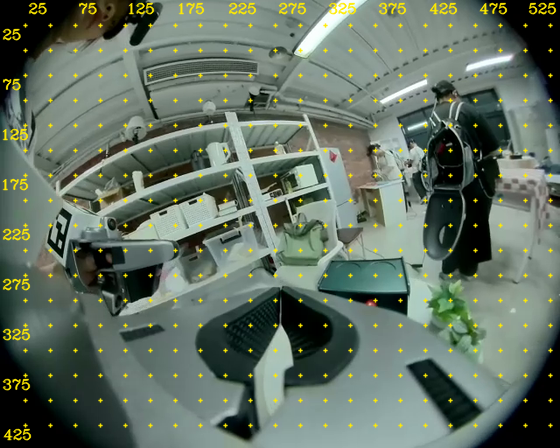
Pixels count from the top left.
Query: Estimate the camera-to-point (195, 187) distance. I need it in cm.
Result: Roughly 121 centimeters.
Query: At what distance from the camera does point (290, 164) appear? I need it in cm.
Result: I'd estimate 177 centimeters.
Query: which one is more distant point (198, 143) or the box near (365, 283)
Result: Point (198, 143) is further.
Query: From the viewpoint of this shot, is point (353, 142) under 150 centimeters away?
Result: No
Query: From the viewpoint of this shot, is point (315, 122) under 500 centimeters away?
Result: Yes
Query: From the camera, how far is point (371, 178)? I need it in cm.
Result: The camera is 330 centimeters from point (371, 178).
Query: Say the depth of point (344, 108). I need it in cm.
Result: It's roughly 242 centimeters from the lens.
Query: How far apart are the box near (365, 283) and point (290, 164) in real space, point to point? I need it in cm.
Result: approx 175 centimeters
